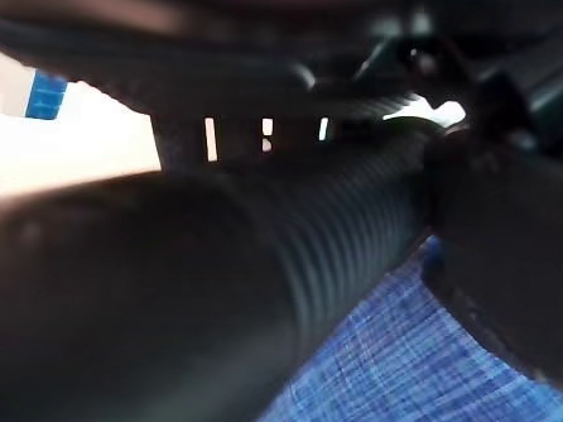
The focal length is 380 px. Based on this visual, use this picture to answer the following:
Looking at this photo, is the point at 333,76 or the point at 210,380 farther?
the point at 333,76

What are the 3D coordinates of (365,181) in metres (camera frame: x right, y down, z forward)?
(0.013, -0.004, 0.059)

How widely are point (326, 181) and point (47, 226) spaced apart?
35 mm

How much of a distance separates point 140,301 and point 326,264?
0.024 m

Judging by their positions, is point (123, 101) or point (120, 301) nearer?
point (120, 301)

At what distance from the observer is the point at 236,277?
0.042 m

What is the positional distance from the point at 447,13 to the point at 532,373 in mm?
56

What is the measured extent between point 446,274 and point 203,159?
0.067 metres

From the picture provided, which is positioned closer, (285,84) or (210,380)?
(210,380)

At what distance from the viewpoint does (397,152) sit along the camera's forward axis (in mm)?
68

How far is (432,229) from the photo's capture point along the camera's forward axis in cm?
6.8

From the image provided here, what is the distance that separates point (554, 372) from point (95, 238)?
0.223 ft

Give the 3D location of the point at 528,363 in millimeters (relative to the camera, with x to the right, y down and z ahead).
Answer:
(40, 25, 60)

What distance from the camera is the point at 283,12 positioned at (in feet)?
0.151

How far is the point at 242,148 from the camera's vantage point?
0.102 m

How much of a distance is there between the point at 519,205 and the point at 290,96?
1.43 inches

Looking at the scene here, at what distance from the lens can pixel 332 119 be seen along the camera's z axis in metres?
0.072

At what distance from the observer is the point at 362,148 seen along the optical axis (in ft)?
0.218

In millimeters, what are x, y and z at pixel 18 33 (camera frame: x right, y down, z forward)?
(-31, -21, 48)

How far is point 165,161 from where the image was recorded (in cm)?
10.2

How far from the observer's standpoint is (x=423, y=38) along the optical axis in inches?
2.11
